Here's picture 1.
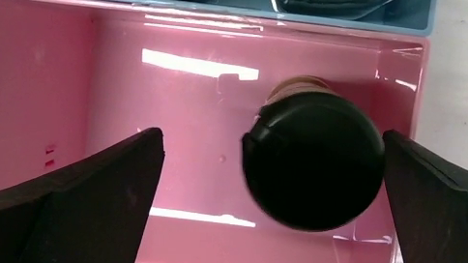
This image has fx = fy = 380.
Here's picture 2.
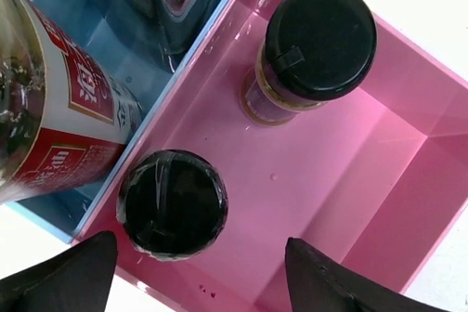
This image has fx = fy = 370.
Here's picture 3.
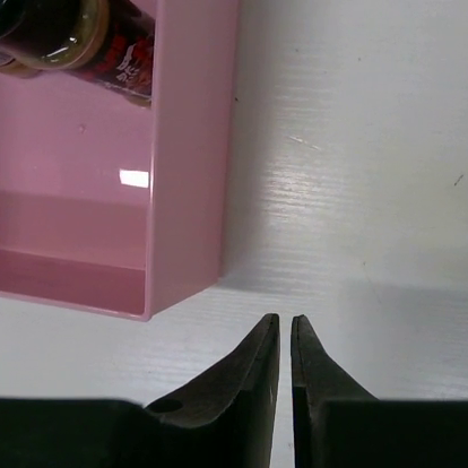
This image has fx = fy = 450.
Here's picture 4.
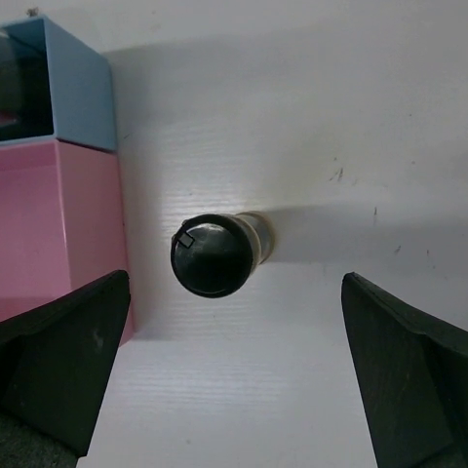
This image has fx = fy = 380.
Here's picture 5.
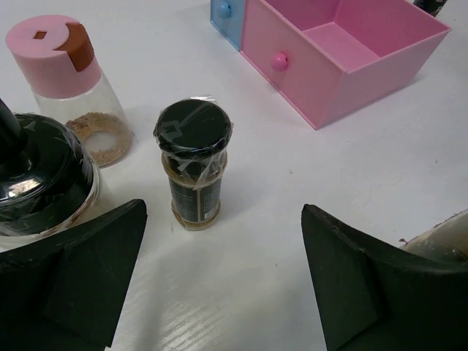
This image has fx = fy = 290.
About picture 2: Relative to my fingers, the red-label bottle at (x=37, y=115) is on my left.
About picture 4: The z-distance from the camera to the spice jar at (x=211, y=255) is one hundred eighty-three millimetres.
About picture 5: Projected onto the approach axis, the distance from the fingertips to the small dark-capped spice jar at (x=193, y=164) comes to twenty-one millimetres.
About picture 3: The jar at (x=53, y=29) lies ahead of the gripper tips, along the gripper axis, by sixty millimetres.
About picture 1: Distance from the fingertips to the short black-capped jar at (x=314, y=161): forty-five millimetres.
